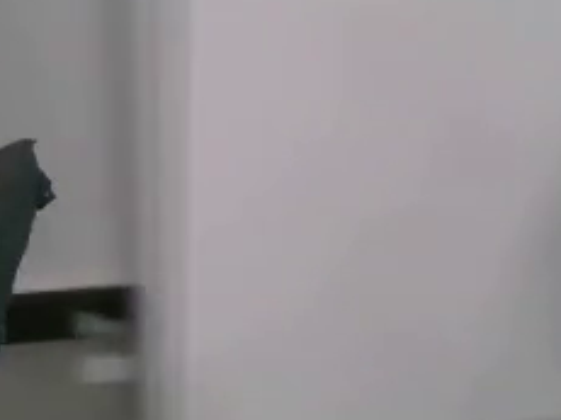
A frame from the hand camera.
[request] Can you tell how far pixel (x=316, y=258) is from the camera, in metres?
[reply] ~0.427 metres
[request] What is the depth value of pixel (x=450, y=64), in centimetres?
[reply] ~35.5 centimetres
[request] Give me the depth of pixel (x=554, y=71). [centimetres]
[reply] ~37.8 centimetres
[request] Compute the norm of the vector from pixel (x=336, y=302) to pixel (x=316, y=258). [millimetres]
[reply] ~44 millimetres
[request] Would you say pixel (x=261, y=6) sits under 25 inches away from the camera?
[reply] yes
